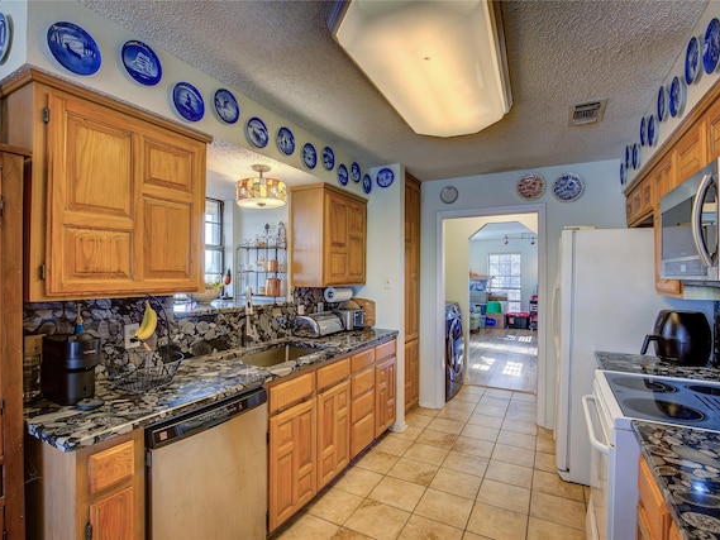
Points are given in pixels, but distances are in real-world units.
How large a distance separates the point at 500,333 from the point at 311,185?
705cm

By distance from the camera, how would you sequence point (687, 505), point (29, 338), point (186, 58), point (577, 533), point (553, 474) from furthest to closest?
point (553, 474), point (577, 533), point (186, 58), point (29, 338), point (687, 505)

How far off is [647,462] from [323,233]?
2232 millimetres

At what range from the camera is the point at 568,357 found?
8.40 feet

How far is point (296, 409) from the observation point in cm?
206

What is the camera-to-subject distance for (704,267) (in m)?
1.31

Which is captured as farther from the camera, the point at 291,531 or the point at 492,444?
the point at 492,444

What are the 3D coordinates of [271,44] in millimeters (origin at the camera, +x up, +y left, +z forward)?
(982, 389, 1617)

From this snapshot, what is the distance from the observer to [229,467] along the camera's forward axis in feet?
5.25

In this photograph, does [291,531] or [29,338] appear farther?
[291,531]

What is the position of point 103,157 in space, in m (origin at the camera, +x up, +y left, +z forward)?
(0.45, 1.02, 1.44)

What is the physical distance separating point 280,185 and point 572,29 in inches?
65.2

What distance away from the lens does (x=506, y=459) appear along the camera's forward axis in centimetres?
285

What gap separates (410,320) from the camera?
12.2 ft

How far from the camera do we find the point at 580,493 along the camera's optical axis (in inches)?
96.0

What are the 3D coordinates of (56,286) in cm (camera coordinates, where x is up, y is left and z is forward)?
(-6, 109, 130)

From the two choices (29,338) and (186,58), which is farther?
(186,58)

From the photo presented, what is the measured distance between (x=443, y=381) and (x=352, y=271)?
5.25 feet

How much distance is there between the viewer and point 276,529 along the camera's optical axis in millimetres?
1982

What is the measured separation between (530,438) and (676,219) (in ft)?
7.47

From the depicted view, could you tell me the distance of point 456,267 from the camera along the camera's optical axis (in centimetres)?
503

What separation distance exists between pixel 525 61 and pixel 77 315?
2.34 m

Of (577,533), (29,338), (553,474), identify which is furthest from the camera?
(553,474)
